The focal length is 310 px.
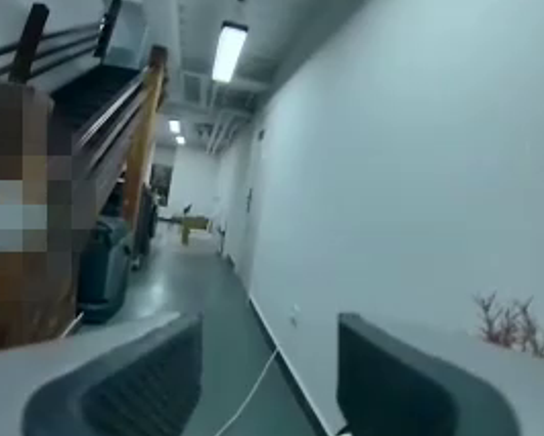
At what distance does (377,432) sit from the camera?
3.41 inches

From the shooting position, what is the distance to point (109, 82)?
3.72 metres

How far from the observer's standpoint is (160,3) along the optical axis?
1870 mm

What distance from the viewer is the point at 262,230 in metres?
2.94

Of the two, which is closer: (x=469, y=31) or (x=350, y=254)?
(x=469, y=31)

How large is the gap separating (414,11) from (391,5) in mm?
199

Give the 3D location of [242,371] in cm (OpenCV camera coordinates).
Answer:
(-18.4, 97.4, 191.0)

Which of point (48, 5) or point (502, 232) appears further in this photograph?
point (48, 5)

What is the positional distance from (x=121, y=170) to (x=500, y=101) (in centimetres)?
274.7

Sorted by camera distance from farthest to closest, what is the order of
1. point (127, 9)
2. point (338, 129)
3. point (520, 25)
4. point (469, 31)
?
point (127, 9) → point (338, 129) → point (469, 31) → point (520, 25)

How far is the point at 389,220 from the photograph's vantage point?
3.553 feet

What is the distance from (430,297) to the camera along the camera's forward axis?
2.778 ft

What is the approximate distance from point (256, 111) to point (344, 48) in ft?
8.36

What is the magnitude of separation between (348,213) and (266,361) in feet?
4.21

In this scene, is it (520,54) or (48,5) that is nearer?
(520,54)

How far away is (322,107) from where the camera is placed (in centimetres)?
180.5

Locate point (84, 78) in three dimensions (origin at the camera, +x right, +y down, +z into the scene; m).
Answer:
(-2.632, -1.850, 3.612)

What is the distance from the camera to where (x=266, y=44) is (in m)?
2.78

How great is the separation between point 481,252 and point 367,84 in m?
0.93

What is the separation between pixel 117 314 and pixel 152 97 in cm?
189.7

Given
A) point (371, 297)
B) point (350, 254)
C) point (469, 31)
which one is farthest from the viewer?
point (350, 254)

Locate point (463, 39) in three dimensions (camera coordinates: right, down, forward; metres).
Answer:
(0.578, -0.509, 0.733)

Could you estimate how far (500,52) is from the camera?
0.61m
